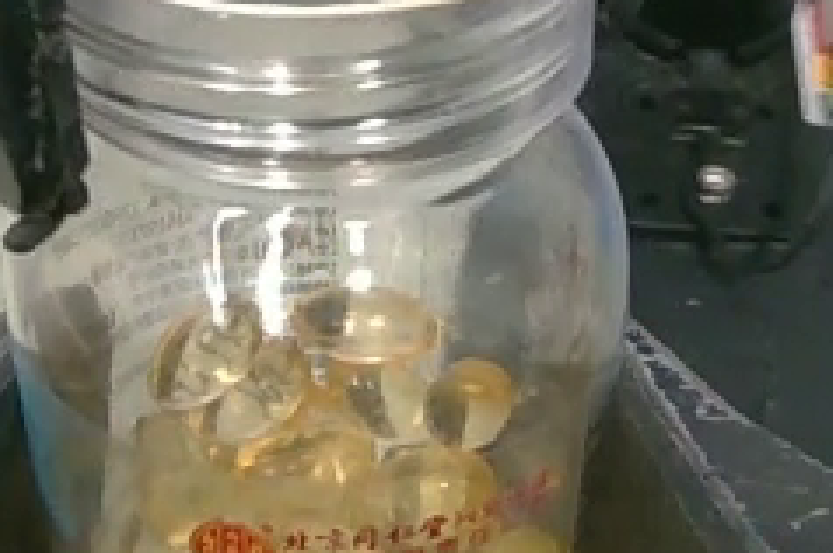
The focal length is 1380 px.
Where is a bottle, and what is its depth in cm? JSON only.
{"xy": [316, 334], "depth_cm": 9.4}
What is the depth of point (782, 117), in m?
0.47
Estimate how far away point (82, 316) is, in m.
0.10
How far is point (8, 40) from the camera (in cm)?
8.4
